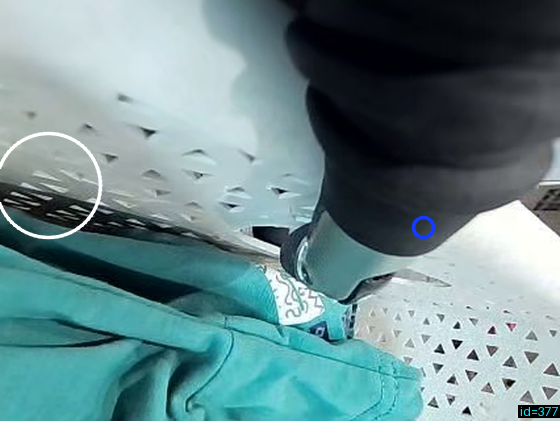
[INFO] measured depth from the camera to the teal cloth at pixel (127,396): 12.7 cm
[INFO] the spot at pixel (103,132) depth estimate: 9.4 cm
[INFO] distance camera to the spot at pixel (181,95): 7.8 cm
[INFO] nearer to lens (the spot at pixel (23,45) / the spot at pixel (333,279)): the spot at pixel (23,45)
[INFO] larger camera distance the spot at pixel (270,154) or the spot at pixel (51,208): the spot at pixel (51,208)
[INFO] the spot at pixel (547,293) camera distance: 19.3 cm
